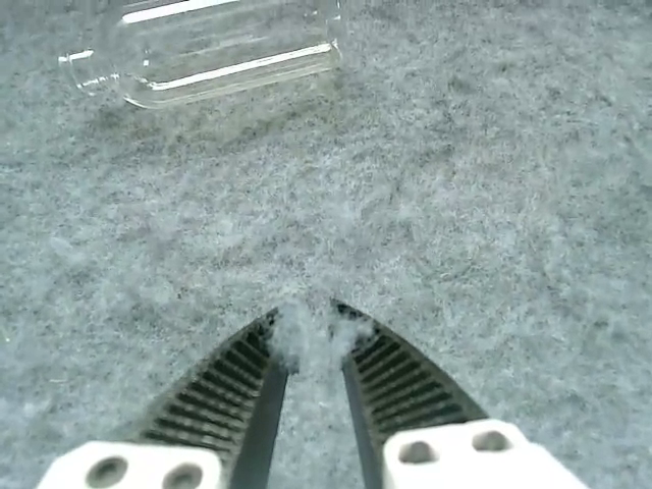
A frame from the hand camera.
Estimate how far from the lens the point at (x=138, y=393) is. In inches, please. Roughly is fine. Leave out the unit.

6

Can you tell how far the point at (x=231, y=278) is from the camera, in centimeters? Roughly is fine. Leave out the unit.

18

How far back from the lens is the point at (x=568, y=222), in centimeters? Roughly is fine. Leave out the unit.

18

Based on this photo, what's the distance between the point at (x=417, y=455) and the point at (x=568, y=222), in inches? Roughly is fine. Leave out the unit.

5

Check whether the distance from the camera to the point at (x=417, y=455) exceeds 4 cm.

Yes

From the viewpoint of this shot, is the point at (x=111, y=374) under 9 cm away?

No

